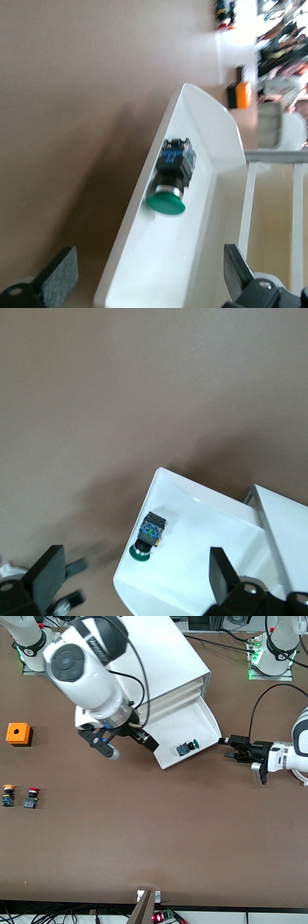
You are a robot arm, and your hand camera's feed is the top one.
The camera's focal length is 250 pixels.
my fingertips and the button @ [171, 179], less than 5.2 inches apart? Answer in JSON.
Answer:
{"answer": true}
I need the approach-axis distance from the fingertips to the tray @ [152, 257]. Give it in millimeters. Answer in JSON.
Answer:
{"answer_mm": 105}
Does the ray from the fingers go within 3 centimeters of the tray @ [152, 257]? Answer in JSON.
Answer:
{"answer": false}
